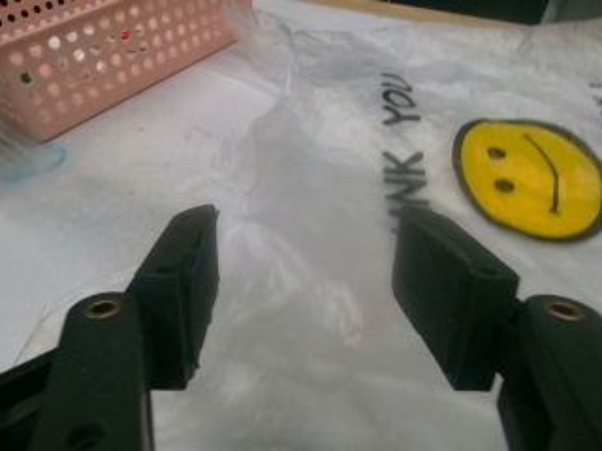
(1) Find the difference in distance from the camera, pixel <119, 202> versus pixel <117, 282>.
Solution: About 5 centimetres.
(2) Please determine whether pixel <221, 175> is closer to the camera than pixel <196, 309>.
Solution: No.
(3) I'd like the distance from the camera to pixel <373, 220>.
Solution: About 25 centimetres.
